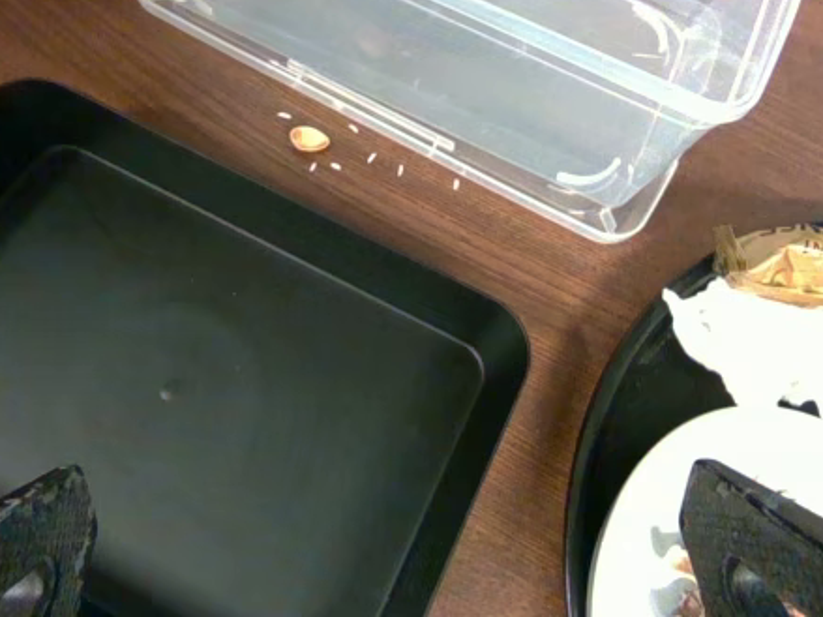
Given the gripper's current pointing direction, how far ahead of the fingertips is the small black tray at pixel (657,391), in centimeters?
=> About 16.8cm, forward only.
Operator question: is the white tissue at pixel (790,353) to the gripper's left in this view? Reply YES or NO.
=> NO
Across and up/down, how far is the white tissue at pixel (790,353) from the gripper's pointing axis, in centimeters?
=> The alignment correction needed for the white tissue at pixel (790,353) in the tool frame is 18.0cm to the right and 7.8cm down.
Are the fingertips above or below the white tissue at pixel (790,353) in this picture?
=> The fingertips appear below the white tissue at pixel (790,353) in the picture.
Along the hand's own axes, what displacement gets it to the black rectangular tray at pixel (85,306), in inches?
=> In gripper coordinates, the offset from the fingertips to the black rectangular tray at pixel (85,306) is 5.6in to the left, 2.4in down and 6.9in forward.
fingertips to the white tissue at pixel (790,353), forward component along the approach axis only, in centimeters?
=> I'd say 16.1cm.
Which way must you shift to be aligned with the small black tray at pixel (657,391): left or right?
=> Right, I think.
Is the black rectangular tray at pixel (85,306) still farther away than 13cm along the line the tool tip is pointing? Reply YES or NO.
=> YES
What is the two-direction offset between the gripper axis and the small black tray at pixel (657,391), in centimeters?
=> The alignment correction needed for the small black tray at pixel (657,391) in the end effector's frame is 12.7cm to the right and 10.3cm down.
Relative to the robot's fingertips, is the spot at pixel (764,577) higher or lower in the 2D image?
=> The spot at pixel (764,577) is lower in the 2D image.
